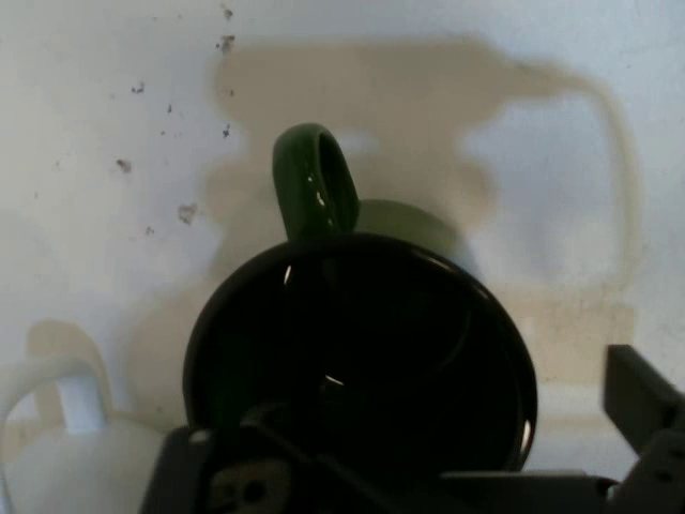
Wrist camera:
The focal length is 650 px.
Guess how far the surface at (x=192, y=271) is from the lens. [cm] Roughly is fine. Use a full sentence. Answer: Relative to the camera, the surface at (x=192, y=271) sits at a depth of 24 cm.
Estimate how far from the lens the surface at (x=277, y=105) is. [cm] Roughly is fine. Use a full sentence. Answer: The surface at (x=277, y=105) is at a depth of 22 cm.
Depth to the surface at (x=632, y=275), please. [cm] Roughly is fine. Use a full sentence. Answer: The surface at (x=632, y=275) appears at a camera distance of 22 cm.
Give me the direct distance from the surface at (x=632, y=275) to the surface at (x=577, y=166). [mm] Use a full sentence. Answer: The surface at (x=577, y=166) lies at a distance from the surface at (x=632, y=275) of about 43 mm.
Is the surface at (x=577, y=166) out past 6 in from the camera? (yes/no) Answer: Yes
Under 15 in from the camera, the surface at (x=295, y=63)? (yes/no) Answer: Yes
